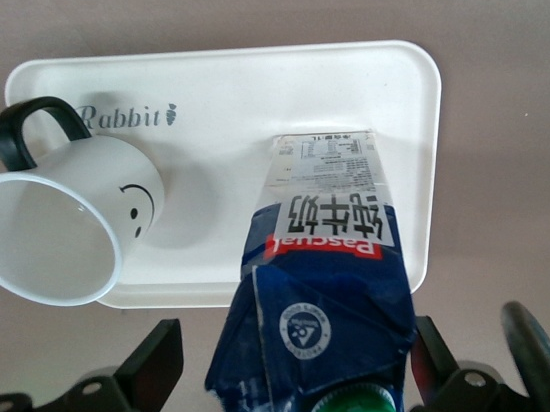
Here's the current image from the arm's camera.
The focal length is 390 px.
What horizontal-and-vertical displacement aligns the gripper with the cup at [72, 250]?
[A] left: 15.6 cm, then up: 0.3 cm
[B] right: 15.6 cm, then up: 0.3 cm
[A] left: 15.6 cm, then up: 0.3 cm
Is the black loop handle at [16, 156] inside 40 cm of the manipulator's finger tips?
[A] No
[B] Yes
[B] Yes
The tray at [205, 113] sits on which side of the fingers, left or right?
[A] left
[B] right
[A] left
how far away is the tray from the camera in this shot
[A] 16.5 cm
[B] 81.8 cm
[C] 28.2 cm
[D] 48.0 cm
[C] 28.2 cm
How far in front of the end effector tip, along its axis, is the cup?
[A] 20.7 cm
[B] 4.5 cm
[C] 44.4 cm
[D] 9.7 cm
[D] 9.7 cm
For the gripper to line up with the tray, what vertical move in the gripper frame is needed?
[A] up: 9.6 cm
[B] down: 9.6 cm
[A] up: 9.6 cm
